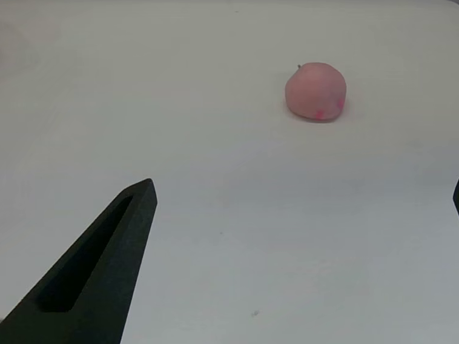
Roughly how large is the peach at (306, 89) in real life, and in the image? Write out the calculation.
True span: about 6.4 cm
Endpoints: (285, 86), (345, 96)
Span in pixels = sqrt((345 - 285)^2 + (96 - 86)^2) = 61 px
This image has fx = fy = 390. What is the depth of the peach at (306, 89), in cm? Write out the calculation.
Depth = focal length * true span / span in pixels = 390 * 6.4 / 61 = 40.9 cm
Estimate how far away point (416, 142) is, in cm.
39.1
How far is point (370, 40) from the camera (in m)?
0.542
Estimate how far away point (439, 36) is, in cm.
55.3
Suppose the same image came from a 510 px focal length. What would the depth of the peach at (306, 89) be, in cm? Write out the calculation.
Depth = focal length * true span / span in pixels = 510 * 6.4 / 61 = 53.5 cm
